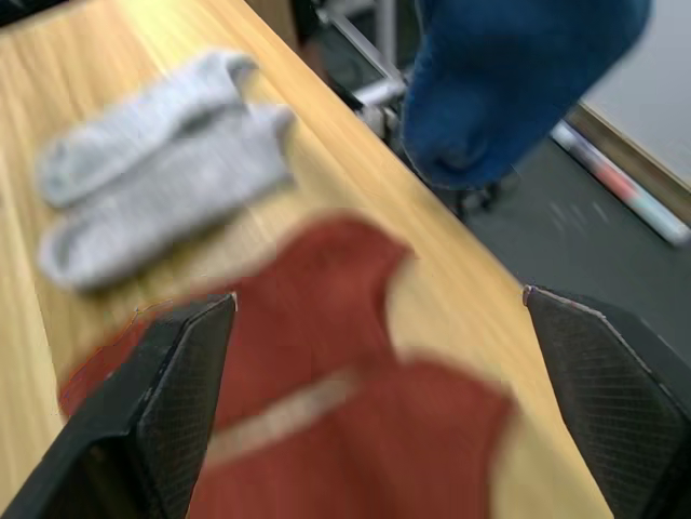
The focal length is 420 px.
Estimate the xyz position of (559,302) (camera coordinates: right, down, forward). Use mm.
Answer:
(46, 10, 90)

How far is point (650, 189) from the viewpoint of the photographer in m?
0.964

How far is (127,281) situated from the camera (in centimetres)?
25.7

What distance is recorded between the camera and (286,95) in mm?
325

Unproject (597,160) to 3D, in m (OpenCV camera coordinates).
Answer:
(0.612, -0.235, 1.015)

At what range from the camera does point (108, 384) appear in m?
0.064

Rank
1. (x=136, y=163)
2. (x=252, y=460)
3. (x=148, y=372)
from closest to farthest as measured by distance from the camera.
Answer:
1. (x=148, y=372)
2. (x=252, y=460)
3. (x=136, y=163)

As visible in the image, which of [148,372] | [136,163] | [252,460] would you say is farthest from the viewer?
[136,163]

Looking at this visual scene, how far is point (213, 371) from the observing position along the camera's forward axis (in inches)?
3.44

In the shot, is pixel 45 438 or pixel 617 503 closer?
pixel 617 503

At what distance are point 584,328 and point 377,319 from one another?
0.144m

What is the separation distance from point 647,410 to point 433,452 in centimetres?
14.5

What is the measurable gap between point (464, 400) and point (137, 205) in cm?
22.9

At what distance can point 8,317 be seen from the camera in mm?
252

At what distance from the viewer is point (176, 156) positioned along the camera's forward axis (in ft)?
0.961

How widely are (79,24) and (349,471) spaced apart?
47.8cm

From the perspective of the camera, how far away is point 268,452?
20.2 centimetres

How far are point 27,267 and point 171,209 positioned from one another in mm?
102

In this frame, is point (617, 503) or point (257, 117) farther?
point (257, 117)

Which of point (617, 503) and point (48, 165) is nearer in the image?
point (617, 503)

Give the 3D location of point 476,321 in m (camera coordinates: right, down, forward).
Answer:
(0.069, 0.034, 0.221)

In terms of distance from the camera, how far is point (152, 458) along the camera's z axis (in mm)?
61

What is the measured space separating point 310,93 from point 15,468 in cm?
29.4
